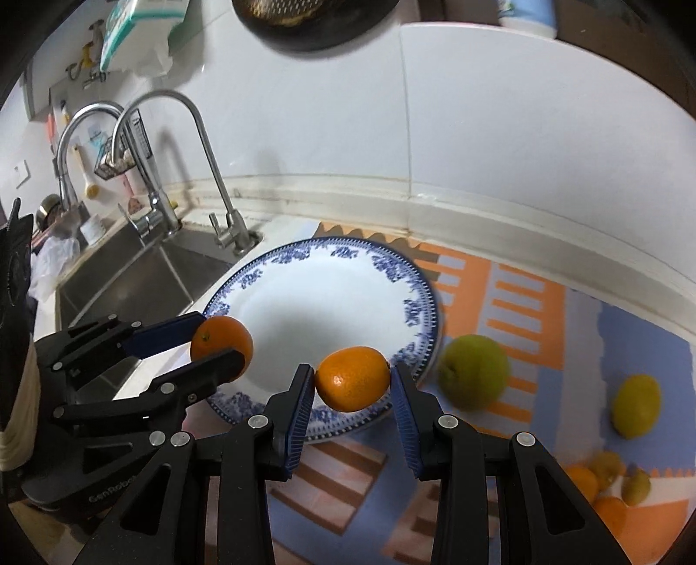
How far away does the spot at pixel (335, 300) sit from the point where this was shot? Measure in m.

0.242 meters

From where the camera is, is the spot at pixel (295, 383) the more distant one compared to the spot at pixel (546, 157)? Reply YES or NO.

NO

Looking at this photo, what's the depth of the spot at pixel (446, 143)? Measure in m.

0.227 meters

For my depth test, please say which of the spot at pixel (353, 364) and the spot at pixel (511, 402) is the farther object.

The spot at pixel (511, 402)

